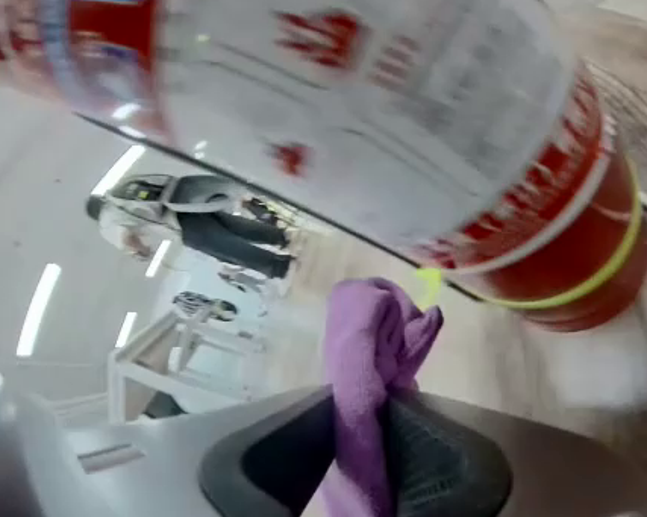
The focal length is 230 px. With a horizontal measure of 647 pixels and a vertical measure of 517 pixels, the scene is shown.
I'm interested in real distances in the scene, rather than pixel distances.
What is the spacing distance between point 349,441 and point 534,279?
11.1cm

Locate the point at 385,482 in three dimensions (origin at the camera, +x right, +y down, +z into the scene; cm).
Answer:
(2.3, 9.9, 7.3)

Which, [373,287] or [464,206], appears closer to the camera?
[464,206]

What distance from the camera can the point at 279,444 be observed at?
0.206ft

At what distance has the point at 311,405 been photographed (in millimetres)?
78

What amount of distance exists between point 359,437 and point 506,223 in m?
0.10

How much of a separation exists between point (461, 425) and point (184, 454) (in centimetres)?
8.6

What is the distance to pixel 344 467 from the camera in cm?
7.9

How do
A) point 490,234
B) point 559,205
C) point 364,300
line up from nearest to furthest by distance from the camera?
point 559,205, point 490,234, point 364,300

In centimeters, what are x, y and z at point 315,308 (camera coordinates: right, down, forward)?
(-2.3, 14.0, 63.8)

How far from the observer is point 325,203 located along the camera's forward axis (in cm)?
9.1

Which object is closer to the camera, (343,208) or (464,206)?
(464,206)

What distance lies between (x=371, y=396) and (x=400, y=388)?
0.01m

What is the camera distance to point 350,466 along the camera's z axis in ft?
0.26

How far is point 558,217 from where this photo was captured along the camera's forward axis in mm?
52

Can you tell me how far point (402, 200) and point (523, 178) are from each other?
38 millimetres

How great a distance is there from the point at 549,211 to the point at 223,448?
0.409 feet

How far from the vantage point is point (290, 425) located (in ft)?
0.22

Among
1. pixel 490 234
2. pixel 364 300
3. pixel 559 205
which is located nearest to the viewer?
pixel 559 205

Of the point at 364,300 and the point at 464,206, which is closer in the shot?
the point at 464,206

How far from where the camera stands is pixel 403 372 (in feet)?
0.33

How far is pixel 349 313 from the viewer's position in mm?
106

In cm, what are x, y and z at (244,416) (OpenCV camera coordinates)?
(-2.9, 5.4, 7.0)
